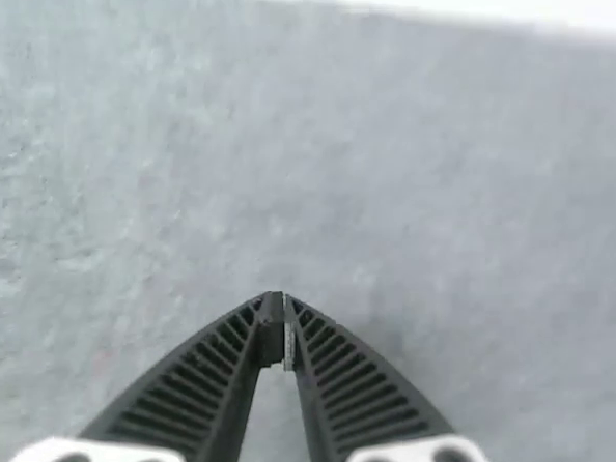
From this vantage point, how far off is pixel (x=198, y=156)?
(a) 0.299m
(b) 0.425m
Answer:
a
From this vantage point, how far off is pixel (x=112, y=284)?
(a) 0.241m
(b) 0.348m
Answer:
a
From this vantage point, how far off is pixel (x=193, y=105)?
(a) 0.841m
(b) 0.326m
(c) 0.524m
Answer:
b
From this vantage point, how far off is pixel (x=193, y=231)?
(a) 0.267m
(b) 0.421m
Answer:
a
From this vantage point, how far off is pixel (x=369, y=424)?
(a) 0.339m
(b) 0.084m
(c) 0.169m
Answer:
b
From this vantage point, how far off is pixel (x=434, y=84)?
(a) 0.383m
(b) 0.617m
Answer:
a
